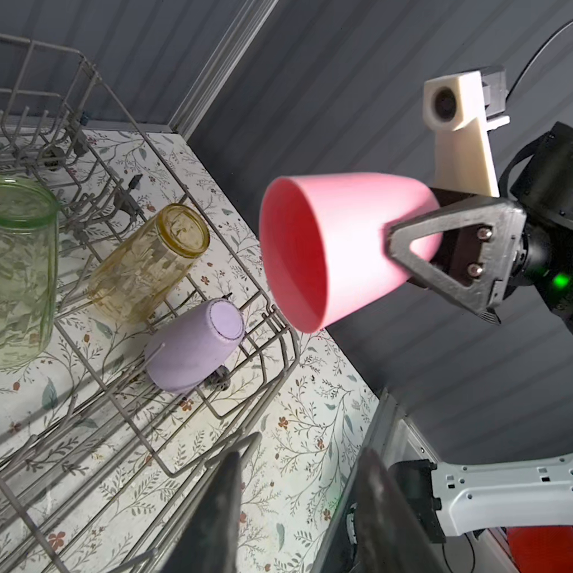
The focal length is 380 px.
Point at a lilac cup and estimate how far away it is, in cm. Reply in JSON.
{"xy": [192, 344], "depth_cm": 39.4}
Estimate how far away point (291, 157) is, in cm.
79.8
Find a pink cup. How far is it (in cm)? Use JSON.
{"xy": [326, 216], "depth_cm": 19.1}
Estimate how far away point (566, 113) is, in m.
0.585
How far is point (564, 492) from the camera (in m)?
0.410
